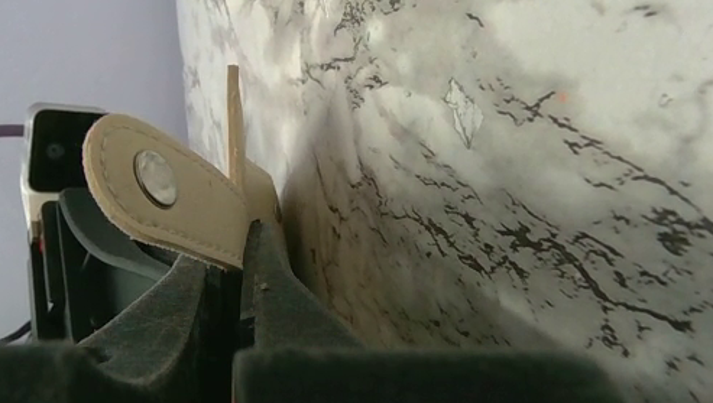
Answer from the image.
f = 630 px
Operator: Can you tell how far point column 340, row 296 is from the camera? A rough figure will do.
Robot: 19 cm
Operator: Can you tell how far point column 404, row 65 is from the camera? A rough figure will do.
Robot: 12 cm
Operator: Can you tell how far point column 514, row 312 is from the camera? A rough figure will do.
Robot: 10 cm
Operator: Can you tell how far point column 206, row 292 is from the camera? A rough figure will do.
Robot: 10 cm
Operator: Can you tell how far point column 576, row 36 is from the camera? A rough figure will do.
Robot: 8 cm
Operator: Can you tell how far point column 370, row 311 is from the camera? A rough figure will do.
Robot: 16 cm
